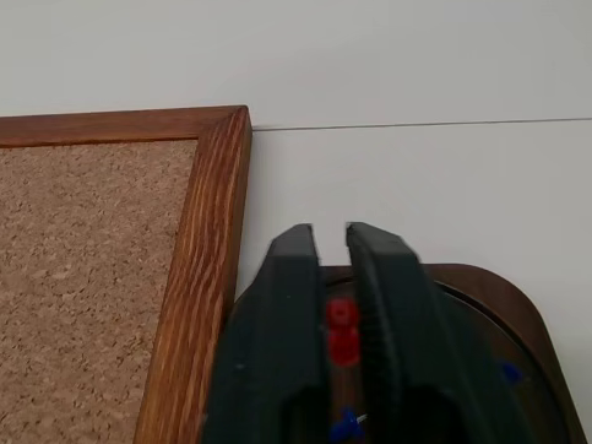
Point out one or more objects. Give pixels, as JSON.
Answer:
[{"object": "red pushpin", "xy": [340, 331]}]

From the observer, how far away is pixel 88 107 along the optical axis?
228mm

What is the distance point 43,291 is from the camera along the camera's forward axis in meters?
0.154

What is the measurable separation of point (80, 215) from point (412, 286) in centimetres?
14.0

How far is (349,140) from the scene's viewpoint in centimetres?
20.4

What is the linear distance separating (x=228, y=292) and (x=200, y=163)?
0.056 meters

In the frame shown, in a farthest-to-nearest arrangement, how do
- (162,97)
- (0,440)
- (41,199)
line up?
1. (162,97)
2. (41,199)
3. (0,440)

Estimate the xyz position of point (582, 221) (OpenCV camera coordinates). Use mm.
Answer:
(101, 0, 172)

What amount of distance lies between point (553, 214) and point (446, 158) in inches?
1.72

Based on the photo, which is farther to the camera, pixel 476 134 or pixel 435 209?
pixel 476 134

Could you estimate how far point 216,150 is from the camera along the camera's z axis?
18.7 cm

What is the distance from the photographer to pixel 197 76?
238 mm

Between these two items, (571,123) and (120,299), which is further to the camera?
(571,123)

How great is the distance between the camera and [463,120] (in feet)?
0.687

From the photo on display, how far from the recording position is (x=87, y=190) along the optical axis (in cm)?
18.1

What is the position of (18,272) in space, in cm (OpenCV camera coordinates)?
(-9.3, 1.7, 15.9)

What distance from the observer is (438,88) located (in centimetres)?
22.3

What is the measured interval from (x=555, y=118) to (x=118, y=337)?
0.635ft
